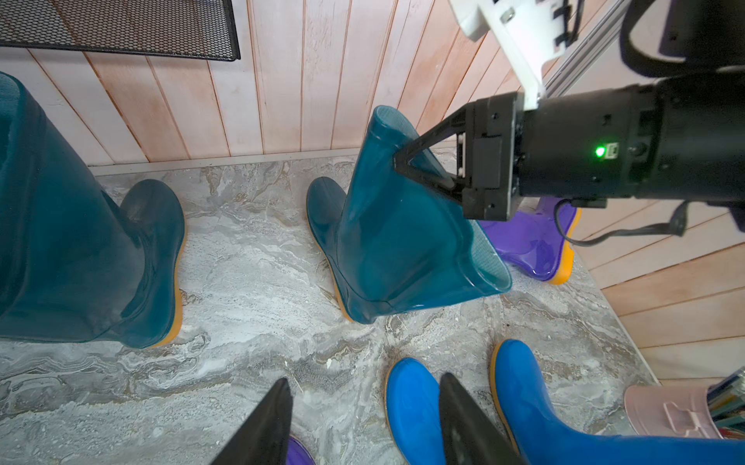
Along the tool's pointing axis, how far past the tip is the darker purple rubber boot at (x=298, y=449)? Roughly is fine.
11 cm

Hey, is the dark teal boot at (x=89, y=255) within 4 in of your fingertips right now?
no

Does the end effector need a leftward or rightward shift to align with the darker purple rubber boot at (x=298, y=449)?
left

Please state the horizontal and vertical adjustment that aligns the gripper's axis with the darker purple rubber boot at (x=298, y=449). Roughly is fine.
8 cm to the left, 27 cm down

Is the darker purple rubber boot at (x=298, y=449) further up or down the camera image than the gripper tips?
down

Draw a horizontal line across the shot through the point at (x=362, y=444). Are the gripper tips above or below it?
above

